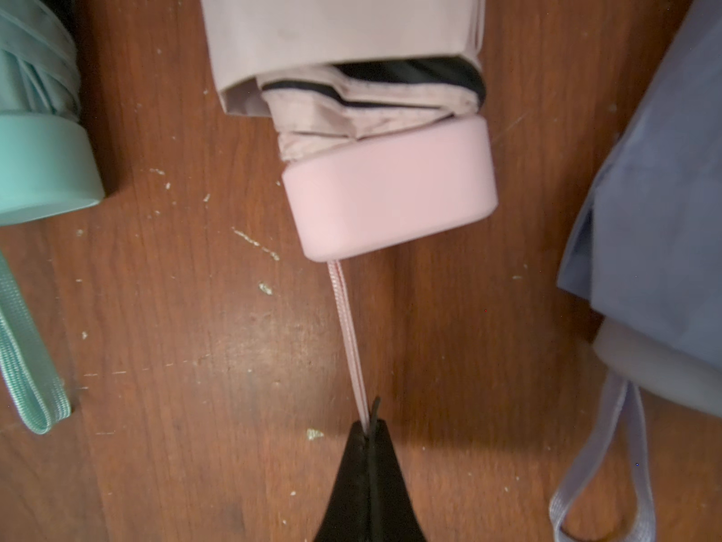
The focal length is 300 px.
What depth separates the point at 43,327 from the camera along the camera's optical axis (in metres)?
0.13

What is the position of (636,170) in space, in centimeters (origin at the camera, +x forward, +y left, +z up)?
(7.2, -6.9, 2.3)

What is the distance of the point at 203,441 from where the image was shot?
12.8 cm

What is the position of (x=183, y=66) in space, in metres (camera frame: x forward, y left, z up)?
(0.102, 0.058, 0.063)

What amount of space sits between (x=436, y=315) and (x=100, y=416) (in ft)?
0.48

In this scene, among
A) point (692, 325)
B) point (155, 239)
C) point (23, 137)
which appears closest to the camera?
point (692, 325)

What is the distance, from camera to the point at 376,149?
0.06 metres

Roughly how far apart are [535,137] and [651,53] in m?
0.04

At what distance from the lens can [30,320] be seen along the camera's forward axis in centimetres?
11.5

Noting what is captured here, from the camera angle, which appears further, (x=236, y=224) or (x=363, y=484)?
(x=236, y=224)

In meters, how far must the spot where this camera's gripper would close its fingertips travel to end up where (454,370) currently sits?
0.03

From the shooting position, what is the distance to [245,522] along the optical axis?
0.432 ft

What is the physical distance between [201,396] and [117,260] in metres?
0.06

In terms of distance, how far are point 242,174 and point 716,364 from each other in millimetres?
134

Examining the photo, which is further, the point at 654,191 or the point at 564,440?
the point at 564,440

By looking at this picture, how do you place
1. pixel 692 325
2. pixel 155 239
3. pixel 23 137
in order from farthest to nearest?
1. pixel 155 239
2. pixel 23 137
3. pixel 692 325

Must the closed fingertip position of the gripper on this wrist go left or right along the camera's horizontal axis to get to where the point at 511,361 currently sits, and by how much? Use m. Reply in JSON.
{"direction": "right", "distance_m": 0.047}

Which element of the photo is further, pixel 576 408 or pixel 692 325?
pixel 576 408

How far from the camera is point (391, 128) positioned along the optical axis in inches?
2.51

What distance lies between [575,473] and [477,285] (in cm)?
7.1

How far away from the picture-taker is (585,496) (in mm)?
107

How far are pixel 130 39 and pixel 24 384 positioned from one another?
0.416ft

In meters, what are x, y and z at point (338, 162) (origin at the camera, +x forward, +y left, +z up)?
(0.065, 0.005, 0.022)

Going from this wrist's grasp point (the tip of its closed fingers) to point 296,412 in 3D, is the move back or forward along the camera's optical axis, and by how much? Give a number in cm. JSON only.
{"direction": "forward", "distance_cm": 2.3}

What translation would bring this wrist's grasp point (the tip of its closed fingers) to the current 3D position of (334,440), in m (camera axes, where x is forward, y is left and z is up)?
(0.022, 0.015, -0.011)

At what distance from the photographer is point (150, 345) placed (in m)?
0.12

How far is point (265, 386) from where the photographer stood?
11.9 cm
